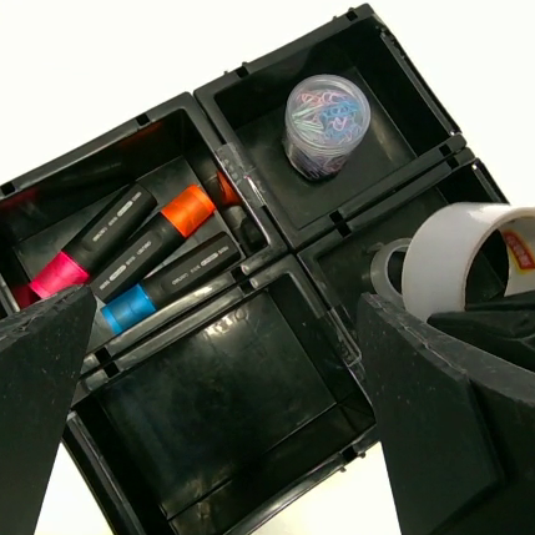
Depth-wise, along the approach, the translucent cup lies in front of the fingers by 21.4 cm.
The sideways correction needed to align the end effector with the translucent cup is 6.3 cm right.
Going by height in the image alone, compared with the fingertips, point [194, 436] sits lower.
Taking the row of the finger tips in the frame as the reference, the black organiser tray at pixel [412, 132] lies above it.
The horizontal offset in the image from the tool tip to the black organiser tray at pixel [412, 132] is 14.1 cm right.
